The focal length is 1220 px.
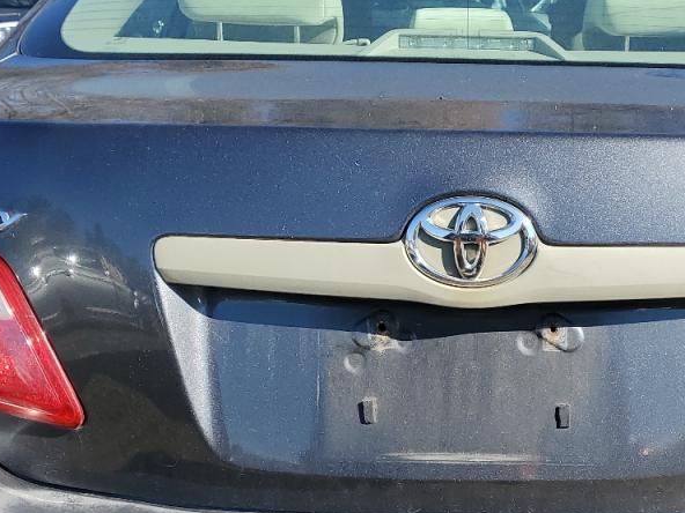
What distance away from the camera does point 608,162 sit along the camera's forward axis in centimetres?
149

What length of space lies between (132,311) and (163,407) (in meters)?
0.13

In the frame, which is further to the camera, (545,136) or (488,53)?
(488,53)

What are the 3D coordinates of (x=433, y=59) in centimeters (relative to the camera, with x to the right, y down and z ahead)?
(15, -31, 198)

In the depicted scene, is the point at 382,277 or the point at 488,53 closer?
the point at 382,277

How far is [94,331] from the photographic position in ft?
5.14

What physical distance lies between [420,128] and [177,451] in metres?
0.51

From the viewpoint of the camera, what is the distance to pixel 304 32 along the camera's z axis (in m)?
2.25

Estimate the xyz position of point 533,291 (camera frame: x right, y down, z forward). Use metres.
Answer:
(0.23, 0.04, 1.47)

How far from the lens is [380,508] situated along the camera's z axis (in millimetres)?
1549

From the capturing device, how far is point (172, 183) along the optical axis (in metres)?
1.54

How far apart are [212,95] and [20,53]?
0.60 metres

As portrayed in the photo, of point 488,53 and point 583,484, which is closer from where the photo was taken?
point 583,484

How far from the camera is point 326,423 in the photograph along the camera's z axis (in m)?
1.55

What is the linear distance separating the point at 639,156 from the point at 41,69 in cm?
101

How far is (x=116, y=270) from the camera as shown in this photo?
155cm

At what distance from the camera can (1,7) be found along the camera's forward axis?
43.6 feet

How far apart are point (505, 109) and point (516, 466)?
0.47 meters

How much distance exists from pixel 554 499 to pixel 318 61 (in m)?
0.82

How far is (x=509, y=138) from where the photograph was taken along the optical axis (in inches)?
59.7

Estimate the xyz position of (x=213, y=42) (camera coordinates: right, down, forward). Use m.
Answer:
(-0.22, -0.37, 2.17)
